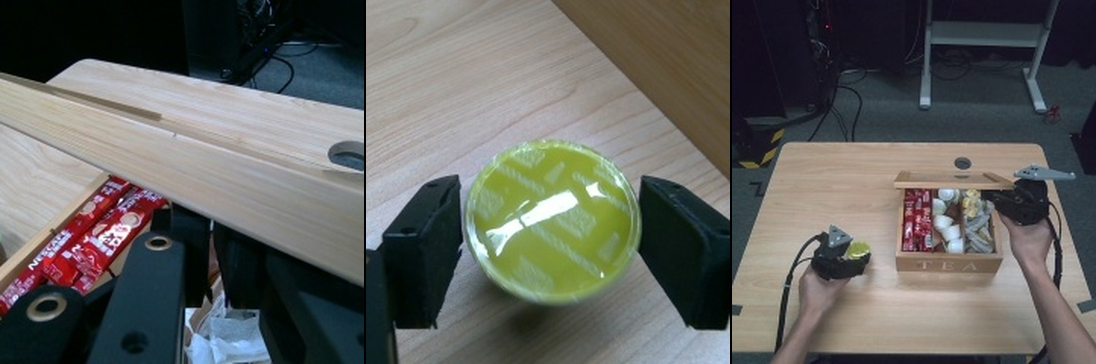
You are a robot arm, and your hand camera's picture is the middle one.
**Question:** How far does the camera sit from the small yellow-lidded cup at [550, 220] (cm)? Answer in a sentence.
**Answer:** The camera's distance to the small yellow-lidded cup at [550, 220] comes out to 8.4 centimetres.

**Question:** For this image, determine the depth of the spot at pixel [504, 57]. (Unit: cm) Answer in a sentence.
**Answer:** The estimated depth of the spot at pixel [504, 57] from the camera is 18.0 centimetres.

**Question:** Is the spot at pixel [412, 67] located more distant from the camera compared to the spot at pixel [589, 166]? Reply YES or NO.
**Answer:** YES.

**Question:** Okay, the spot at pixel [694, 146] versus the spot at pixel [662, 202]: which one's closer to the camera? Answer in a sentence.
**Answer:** In the comparison between the spot at pixel [694, 146] and the spot at pixel [662, 202], the closer to the camera is the spot at pixel [662, 202].

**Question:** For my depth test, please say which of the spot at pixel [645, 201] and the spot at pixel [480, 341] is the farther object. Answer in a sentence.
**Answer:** For the spot at pixel [645, 201] versus the spot at pixel [480, 341], the deeper object is the spot at pixel [480, 341].

